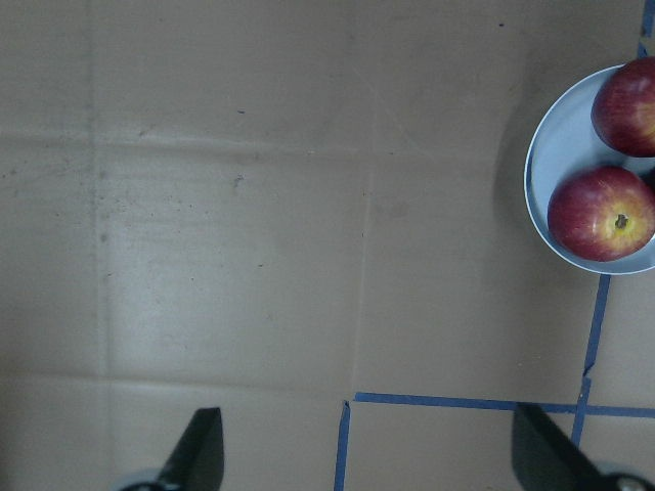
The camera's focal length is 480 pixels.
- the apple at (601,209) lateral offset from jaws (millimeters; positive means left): -200
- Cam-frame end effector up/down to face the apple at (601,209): up
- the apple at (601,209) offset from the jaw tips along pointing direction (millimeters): 224
